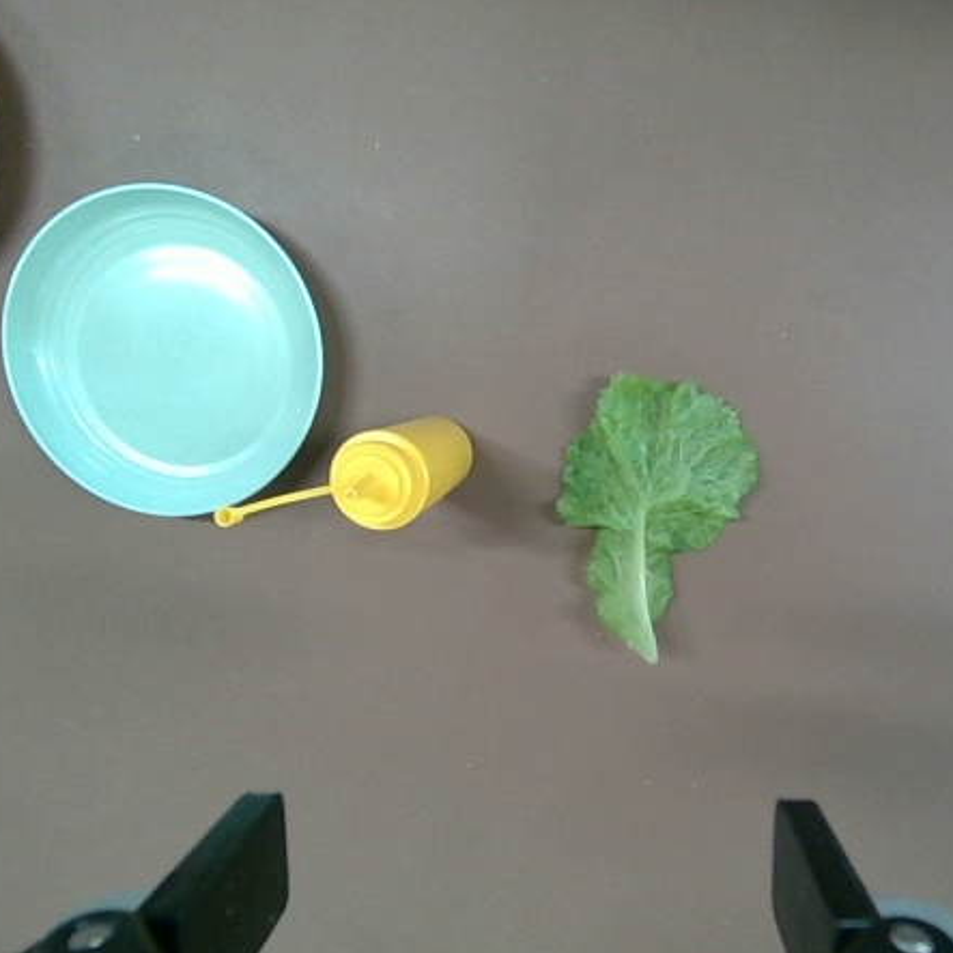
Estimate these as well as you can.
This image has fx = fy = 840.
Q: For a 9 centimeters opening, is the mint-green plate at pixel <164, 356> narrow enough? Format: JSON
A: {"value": false}
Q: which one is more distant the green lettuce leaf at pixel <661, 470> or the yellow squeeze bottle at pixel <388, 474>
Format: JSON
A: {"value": "green lettuce leaf"}
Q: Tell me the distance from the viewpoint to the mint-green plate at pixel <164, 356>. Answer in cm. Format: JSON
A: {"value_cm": 52.1}
